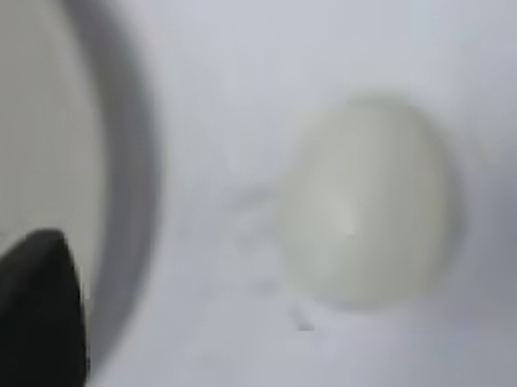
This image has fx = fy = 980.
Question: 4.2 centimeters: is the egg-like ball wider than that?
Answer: Yes.

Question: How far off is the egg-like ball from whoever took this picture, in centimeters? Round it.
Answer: About 31 centimeters.

